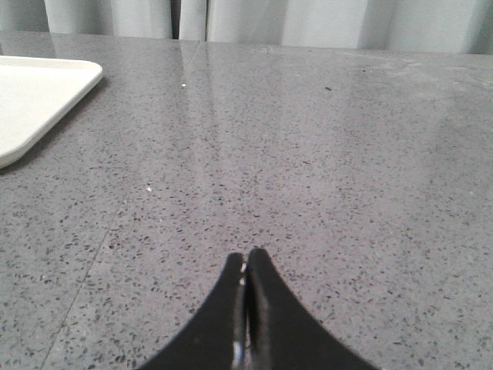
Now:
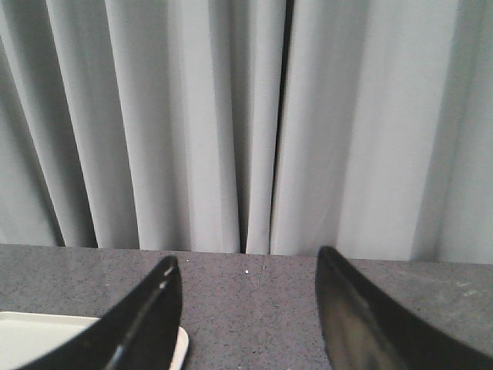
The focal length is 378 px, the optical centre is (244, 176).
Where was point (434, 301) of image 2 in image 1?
[379, 67]
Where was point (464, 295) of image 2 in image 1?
[409, 65]
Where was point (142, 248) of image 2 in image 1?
[53, 33]
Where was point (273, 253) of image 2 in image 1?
[210, 39]
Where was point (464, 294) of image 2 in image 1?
[409, 64]
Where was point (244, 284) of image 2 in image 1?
[175, 54]
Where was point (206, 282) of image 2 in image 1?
[129, 52]
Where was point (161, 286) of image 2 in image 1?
on the gripper
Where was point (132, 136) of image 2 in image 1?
out of view
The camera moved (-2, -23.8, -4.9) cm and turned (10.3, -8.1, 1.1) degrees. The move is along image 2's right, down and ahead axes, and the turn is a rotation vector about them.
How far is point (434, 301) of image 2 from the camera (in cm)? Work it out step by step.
Same point in image 1: (379, 67)
Lens distortion: small
With the camera's turn undone = (379, 67) rotated by (-10.3, 8.1, -1.1) degrees = (435, 130)
Shift in y = 130 - 301 = -171 px
Pixels from centre = 130 - 176 = -46 px
Depth = (focal length · move down - pixels from centre · move ahead) / shift = (378 · (-23.8) - (-46) · (-4.9)) / (-171) = (-8996.4 - 225.4) / (-171) = -9221.8 / (-171) = 53.9 cm
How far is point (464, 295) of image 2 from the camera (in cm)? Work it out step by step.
Same point in image 1: (409, 65)
Lens distortion: small
With the camera's turn undone = (409, 65) rotated by (-10.3, 8.1, -1.1) degrees = (468, 127)
Shift in y = 127 - 295 = -168 px
Pixels from centre = 127 - 176 = -49 px
Depth = (focal length · move down - pixels from centre · move ahead) / shift = (378 · (-23.8) - (-49) · (-4.9)) / (-168) = (-8996.4 - 240.1) / (-168) = -9236.5 / (-168) = 55.0 cm
